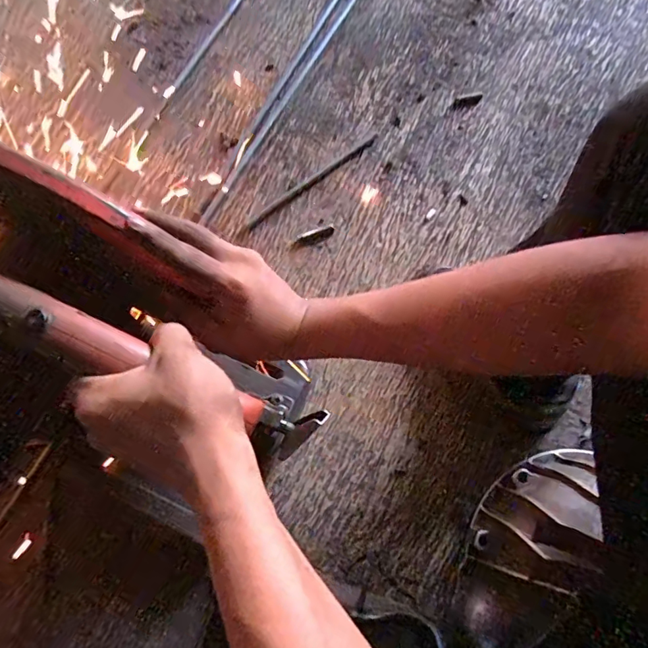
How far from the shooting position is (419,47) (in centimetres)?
88.3

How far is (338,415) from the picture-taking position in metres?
0.682

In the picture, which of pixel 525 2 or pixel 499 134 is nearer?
pixel 499 134

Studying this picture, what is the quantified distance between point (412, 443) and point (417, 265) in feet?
0.901

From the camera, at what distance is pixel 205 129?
0.804 m

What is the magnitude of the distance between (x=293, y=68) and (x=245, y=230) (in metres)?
0.330

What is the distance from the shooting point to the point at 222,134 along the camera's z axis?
0.805 meters

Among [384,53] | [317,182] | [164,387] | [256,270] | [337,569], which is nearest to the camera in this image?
[164,387]

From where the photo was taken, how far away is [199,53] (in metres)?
0.867

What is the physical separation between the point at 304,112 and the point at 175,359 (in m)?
0.681

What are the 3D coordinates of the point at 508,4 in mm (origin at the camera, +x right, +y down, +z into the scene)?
(353, -609, 911)

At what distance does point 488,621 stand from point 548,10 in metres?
1.037

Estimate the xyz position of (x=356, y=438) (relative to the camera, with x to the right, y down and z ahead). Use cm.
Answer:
(4.6, 16.3, 67.8)

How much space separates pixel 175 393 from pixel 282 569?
4.11 inches

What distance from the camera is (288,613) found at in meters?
0.211

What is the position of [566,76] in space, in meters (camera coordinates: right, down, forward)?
(0.447, -0.456, 0.880)

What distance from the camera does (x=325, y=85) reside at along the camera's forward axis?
2.759ft

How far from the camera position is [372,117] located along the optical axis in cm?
83.3

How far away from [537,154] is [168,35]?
700mm

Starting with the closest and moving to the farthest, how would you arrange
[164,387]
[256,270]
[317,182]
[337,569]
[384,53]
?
[164,387] < [256,270] < [337,569] < [317,182] < [384,53]

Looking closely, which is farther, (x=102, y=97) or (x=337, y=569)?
(x=102, y=97)

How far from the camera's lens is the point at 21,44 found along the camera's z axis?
2.762 ft
